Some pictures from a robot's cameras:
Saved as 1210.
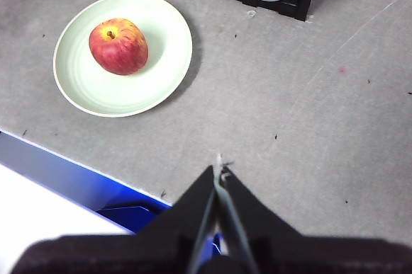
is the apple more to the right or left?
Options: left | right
left
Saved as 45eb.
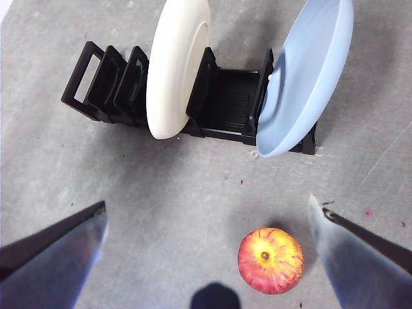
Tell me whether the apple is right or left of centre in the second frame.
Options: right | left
right
